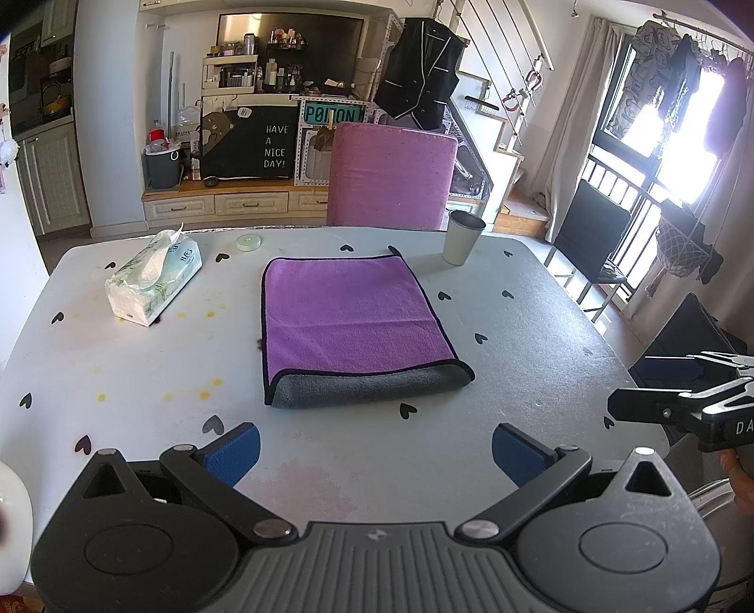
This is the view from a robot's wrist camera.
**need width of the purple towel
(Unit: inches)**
11.6 inches wide.

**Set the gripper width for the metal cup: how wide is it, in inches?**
The metal cup: about 2.6 inches.

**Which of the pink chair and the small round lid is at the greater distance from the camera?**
The farther one is the pink chair.

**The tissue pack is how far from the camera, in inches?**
I'd say 18.1 inches.

